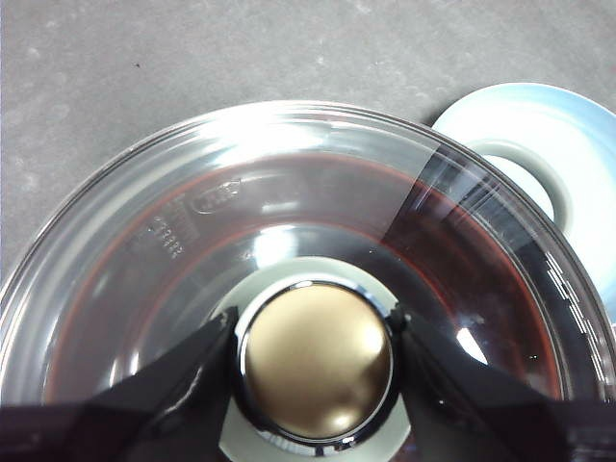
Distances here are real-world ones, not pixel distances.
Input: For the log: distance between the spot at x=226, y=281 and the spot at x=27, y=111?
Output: 27.0 cm
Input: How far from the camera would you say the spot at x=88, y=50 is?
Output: 37.3 cm
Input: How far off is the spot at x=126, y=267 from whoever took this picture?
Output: 19.0 cm
